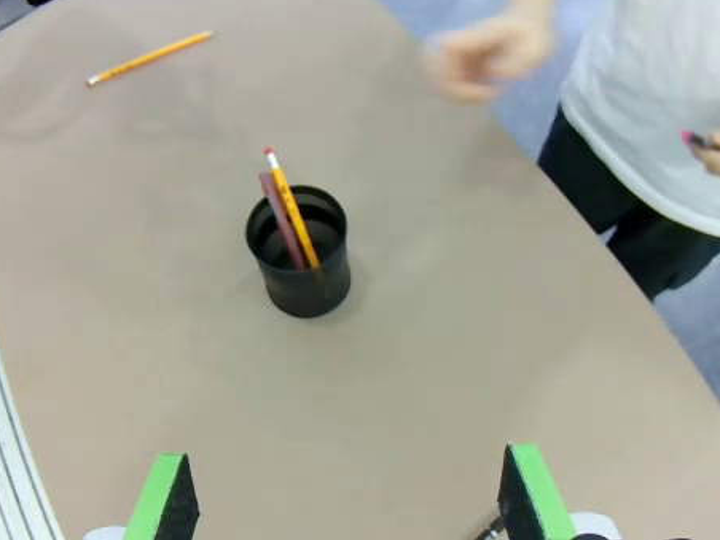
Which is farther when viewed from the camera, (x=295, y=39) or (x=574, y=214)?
(x=295, y=39)

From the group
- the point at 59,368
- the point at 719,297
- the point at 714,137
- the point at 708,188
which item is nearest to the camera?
the point at 714,137

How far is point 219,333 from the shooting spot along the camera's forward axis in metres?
0.530

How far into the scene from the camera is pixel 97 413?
495 mm

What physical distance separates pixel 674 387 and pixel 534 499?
47.7 centimetres

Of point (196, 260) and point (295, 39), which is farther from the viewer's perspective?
point (295, 39)

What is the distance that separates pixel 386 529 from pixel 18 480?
465 millimetres

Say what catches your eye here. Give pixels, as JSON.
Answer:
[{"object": "yellow-orange pencil", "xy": [292, 207]}]

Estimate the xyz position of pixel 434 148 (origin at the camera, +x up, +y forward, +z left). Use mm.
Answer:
(132, 618, -81)

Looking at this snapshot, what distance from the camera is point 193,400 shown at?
1.642ft

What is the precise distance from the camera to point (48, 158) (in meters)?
0.633

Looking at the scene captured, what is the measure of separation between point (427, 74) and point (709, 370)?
1314mm

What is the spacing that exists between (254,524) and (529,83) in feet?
6.054

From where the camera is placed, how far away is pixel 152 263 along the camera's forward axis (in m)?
0.564

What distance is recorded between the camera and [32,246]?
1.898ft

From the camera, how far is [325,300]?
1.676 ft

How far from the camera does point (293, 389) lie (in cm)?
50.5

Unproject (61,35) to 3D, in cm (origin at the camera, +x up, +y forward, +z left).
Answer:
(35.8, 73.8, 44.2)
